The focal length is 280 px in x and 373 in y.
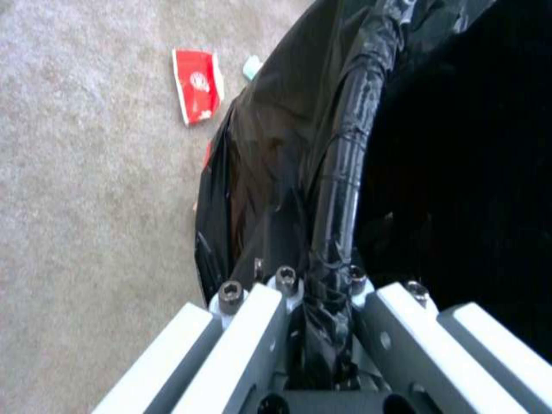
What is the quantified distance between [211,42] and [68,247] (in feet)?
1.731

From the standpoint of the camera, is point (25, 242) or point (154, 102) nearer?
point (25, 242)

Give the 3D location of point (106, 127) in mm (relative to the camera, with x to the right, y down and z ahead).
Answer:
(-303, -105, 500)

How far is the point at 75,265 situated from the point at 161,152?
213 millimetres

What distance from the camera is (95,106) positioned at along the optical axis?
504 mm

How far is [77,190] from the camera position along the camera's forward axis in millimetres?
436

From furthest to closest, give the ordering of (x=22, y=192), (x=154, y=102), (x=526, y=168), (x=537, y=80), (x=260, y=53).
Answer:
(x=260, y=53) > (x=154, y=102) > (x=22, y=192) > (x=526, y=168) > (x=537, y=80)

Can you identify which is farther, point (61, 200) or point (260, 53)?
point (260, 53)

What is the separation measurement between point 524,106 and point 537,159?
0.093 ft

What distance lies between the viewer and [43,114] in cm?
45.4

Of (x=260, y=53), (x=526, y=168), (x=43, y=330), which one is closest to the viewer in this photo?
(x=526, y=168)

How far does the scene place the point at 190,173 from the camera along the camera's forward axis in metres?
0.563

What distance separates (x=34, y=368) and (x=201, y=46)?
60.5 cm

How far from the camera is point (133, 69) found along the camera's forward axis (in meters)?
0.579

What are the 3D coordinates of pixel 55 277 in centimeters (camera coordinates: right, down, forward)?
(-30.0, 7.3, 38.0)

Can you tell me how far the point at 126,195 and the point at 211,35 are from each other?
45.0cm

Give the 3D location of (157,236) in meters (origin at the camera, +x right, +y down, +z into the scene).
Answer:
(-0.202, 0.039, 0.479)

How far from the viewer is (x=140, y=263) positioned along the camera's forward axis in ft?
1.467

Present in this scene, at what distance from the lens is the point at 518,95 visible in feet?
0.550

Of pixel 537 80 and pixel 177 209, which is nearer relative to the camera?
pixel 537 80

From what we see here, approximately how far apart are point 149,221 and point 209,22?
50.2 centimetres

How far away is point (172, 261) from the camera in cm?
47.7

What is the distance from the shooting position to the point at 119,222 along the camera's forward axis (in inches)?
17.77
